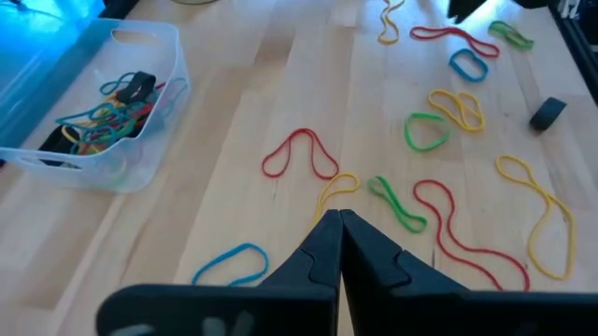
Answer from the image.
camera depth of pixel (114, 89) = 40.0 centimeters
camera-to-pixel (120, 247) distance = 29.2 centimeters
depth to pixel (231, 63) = 43.9 centimeters
